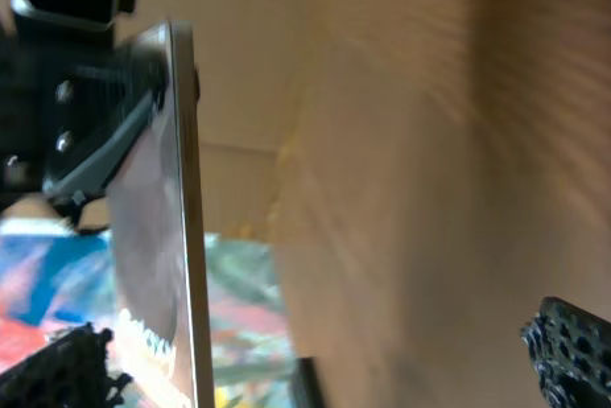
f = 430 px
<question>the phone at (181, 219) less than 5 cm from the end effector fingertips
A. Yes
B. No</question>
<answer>B</answer>
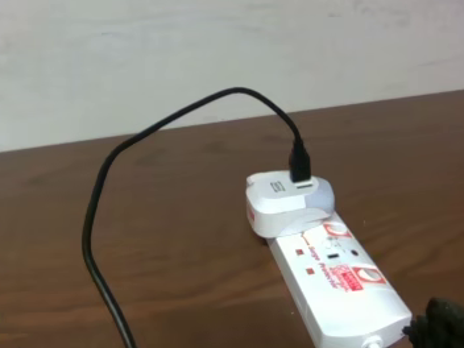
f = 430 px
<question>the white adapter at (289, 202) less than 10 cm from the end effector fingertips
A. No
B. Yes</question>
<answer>A</answer>
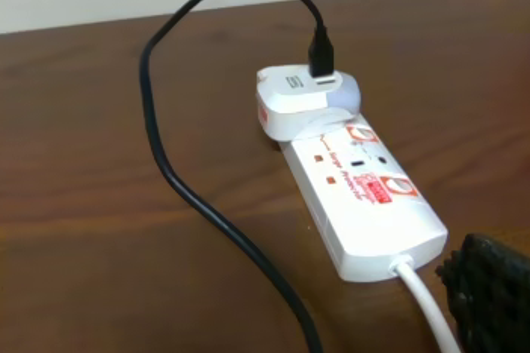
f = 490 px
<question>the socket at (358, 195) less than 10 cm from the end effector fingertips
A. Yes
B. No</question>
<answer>B</answer>
